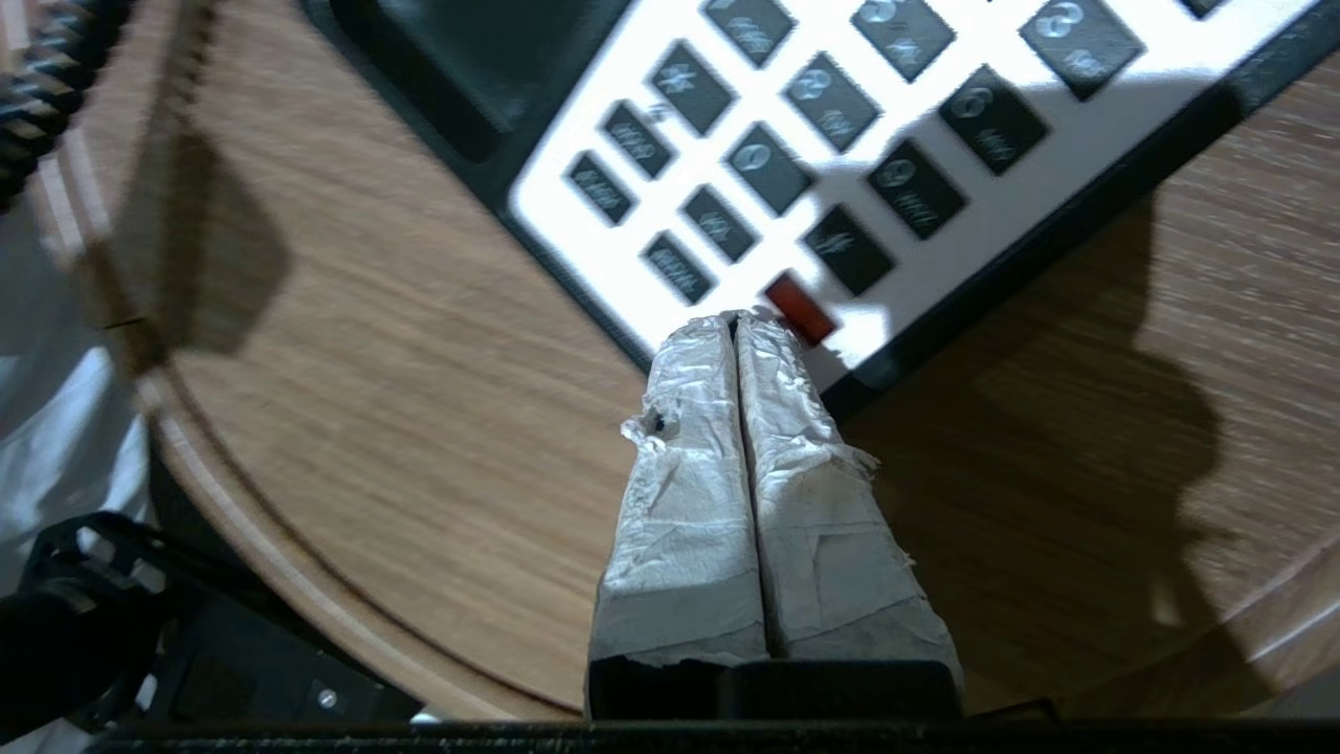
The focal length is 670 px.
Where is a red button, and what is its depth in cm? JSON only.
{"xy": [802, 312], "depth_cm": 12.2}
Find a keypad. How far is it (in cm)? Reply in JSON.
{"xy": [1076, 35], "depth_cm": 9.4}
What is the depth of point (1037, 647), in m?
0.156
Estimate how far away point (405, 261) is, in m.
0.182
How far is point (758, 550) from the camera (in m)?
0.083
